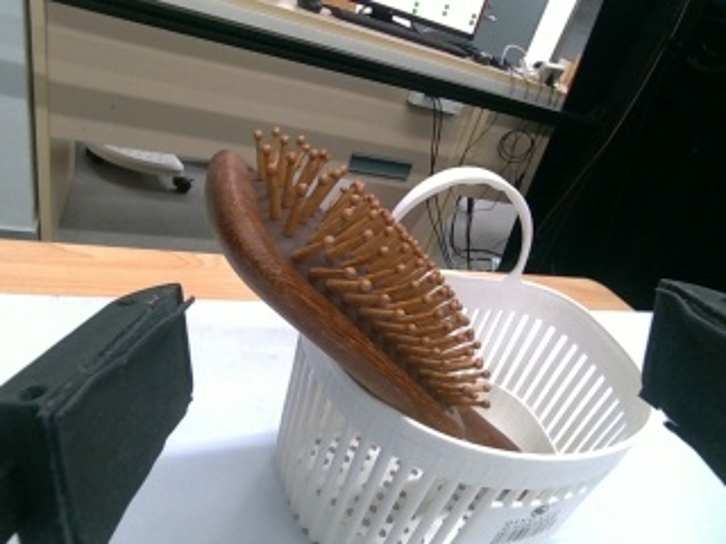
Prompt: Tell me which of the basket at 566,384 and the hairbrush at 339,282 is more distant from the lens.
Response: the basket

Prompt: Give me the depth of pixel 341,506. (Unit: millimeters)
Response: 192mm

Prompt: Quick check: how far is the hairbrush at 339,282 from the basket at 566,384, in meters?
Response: 0.187m

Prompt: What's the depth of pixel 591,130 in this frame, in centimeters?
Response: 131.7cm

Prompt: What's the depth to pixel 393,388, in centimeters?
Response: 15.3cm

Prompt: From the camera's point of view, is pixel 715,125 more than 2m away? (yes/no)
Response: no

